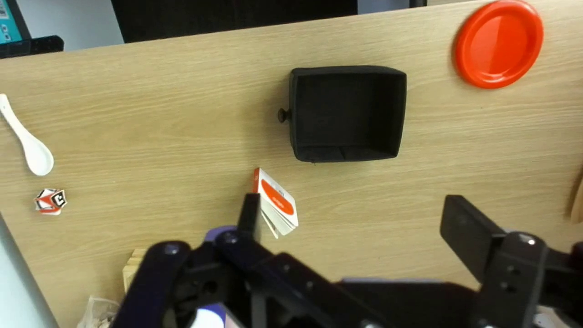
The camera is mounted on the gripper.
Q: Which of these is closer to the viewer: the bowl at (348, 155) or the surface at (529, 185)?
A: the bowl at (348, 155)
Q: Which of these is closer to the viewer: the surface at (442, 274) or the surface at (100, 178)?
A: the surface at (100, 178)
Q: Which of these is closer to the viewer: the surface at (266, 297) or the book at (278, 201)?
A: the surface at (266, 297)
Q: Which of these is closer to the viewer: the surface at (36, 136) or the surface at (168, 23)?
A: the surface at (36, 136)
